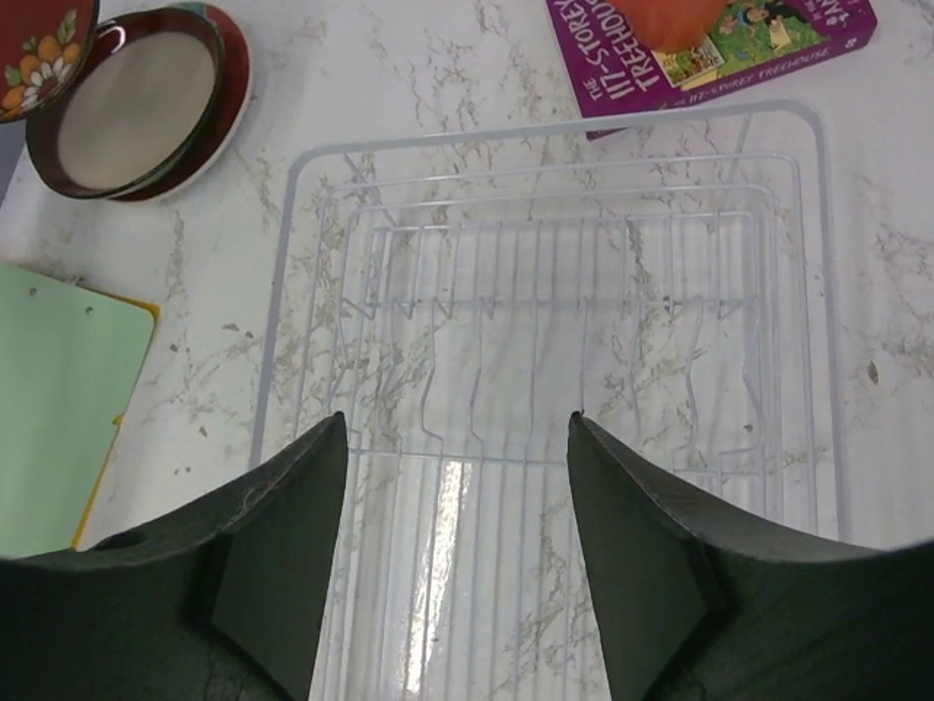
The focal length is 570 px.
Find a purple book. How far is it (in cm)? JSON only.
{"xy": [761, 40], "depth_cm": 39.2}
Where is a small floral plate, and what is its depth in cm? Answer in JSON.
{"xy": [47, 35], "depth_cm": 38.6}
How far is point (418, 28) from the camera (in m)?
0.508
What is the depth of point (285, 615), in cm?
9.7
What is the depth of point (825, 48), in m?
0.387
